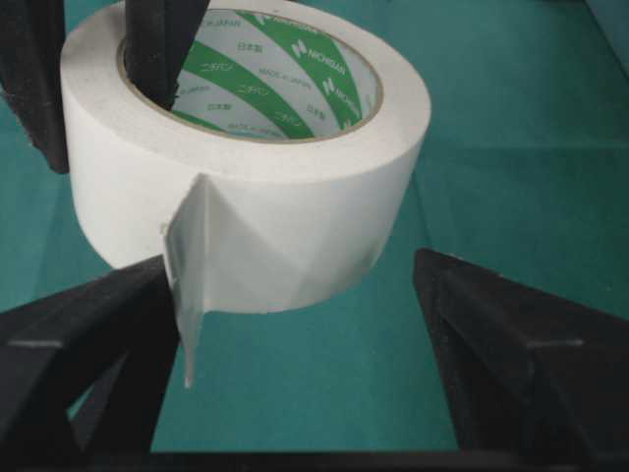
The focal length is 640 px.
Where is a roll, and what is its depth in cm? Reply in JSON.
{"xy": [265, 187], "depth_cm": 13.3}
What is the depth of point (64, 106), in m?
0.153
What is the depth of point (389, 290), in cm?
38.1
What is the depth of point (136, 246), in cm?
15.4
